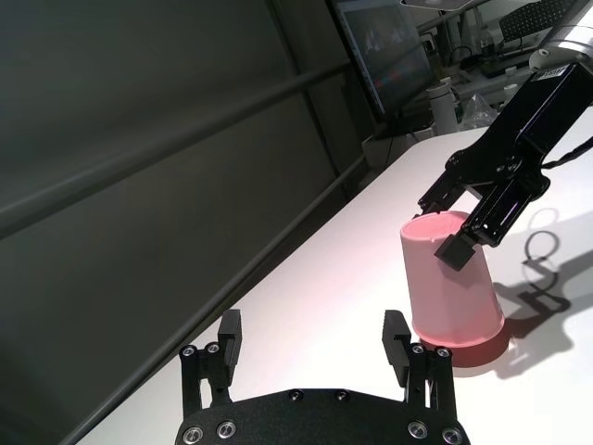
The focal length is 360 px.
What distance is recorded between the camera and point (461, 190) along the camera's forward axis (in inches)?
11.52

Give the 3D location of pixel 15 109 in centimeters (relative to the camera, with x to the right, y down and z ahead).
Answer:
(-55.9, -22.5, 72.2)

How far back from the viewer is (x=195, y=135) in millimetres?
792

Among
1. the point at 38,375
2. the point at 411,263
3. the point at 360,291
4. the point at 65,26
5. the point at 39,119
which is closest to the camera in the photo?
the point at 411,263

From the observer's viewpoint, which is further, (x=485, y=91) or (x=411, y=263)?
(x=485, y=91)

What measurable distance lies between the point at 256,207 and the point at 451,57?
5.109ft

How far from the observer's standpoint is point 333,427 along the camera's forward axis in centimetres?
10.1

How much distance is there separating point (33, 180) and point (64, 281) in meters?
0.214

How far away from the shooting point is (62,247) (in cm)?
74.3

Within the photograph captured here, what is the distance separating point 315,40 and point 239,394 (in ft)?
4.997

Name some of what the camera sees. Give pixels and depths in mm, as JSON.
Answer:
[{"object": "cup", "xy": [450, 283], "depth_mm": 251}]

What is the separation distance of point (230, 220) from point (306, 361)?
0.803m

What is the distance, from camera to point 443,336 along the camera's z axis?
0.866ft

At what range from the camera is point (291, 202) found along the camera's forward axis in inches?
52.50

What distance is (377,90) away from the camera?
3.468ft

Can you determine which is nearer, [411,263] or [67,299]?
[411,263]

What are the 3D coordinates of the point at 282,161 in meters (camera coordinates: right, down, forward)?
(-0.041, -0.217, 1.314)

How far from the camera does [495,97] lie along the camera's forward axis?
133.5 cm
